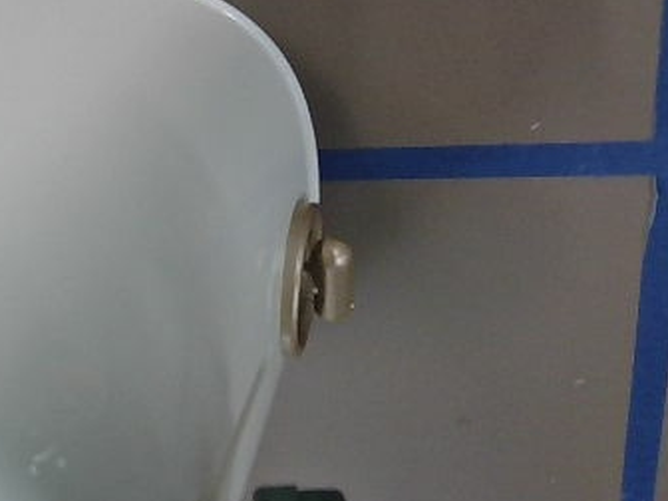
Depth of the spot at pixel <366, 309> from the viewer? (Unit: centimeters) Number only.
28.6

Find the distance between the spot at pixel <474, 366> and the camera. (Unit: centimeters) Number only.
29.1

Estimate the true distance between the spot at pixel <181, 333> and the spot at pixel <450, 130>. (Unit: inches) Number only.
4.6

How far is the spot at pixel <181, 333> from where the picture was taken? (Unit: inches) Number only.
6.3

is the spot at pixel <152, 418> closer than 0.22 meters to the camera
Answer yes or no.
yes

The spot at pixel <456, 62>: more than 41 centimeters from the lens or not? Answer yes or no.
no

